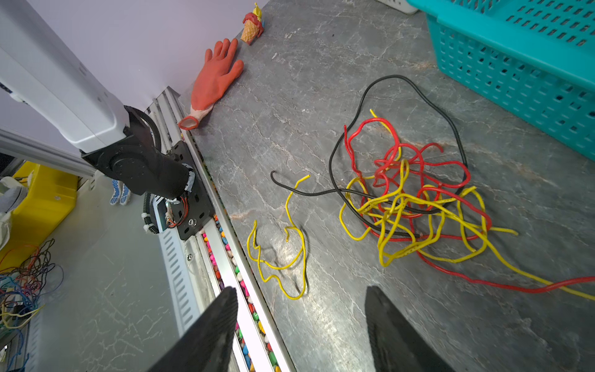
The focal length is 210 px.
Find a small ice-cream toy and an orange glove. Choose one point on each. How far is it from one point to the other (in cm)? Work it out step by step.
Small ice-cream toy: at (253, 22), depth ≈ 44.1 cm
Orange glove: at (215, 78), depth ≈ 44.3 cm
Gap across the image ≈ 13.5 cm
Depth gap = 44.3 − 44.1 = 0.2 cm
Distance = √(gap across the image² + depth gap²) = √(13.5² + 0.2²) = 13.5 cm
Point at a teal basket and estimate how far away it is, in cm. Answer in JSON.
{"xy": [515, 49], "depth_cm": 13.9}
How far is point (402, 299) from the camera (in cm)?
20.5
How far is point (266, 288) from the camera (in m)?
0.26
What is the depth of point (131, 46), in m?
0.47
